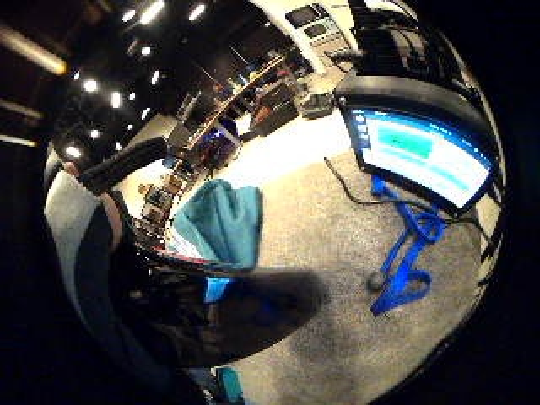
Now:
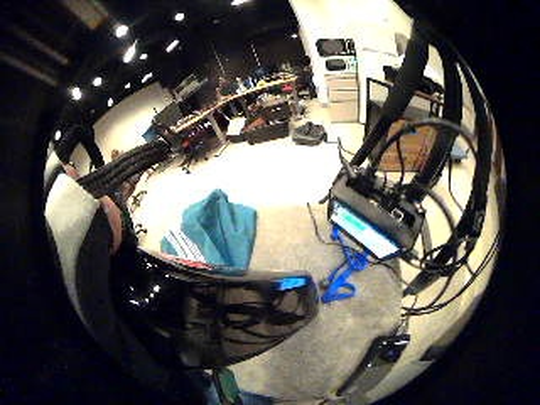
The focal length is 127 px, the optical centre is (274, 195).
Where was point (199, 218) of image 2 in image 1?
[187, 212]
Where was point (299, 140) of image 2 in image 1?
[310, 115]
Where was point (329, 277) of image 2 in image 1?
[385, 267]
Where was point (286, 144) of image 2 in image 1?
[297, 123]
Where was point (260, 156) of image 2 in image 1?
[275, 142]
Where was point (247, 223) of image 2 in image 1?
[248, 206]
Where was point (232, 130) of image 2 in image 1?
[241, 130]
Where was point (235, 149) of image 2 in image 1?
[250, 146]
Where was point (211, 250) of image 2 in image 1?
[204, 247]
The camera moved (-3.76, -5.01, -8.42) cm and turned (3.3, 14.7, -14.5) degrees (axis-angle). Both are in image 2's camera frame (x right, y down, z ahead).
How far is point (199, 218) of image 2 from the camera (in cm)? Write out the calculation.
In image 1: (187, 212)
Lens distortion: too large to triangulate
Estimated depth ≈ 22.2 cm
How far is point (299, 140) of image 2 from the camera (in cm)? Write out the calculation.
In image 1: (310, 115)
Lens distortion: too large to triangulate
Estimated depth ≈ 132.9 cm
